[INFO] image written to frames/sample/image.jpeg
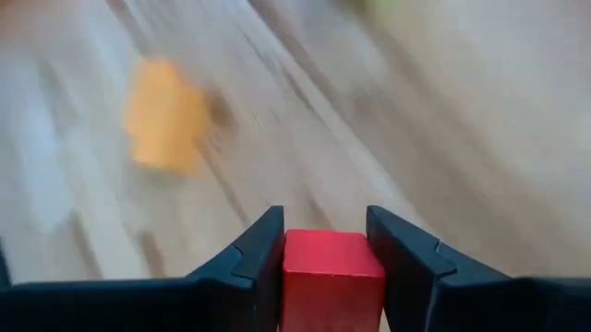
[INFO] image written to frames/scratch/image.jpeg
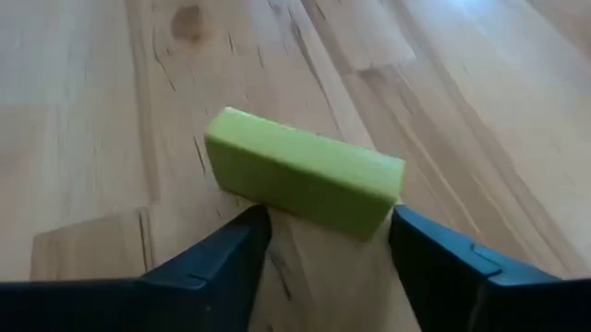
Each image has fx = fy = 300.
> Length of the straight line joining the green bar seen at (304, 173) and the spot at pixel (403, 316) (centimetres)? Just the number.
5.2
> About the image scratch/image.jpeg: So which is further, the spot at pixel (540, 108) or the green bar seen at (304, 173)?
spot at pixel (540, 108)
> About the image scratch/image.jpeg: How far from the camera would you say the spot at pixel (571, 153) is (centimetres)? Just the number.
11.3
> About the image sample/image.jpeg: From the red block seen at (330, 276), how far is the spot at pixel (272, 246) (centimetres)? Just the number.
1.7
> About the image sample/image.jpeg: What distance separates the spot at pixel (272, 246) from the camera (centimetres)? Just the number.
7.5
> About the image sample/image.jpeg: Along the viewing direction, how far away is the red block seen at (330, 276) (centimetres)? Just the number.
7.6
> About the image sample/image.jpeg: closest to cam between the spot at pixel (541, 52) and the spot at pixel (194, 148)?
spot at pixel (541, 52)
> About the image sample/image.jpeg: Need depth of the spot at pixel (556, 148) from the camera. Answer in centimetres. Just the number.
15.5
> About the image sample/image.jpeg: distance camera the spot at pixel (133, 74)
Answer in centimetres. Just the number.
25.8
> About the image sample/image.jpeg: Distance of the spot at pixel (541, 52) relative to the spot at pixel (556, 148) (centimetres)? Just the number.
5.4
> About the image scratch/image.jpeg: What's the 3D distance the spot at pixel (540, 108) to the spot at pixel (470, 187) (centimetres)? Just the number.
5.2
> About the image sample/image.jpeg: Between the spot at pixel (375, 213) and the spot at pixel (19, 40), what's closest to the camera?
spot at pixel (375, 213)
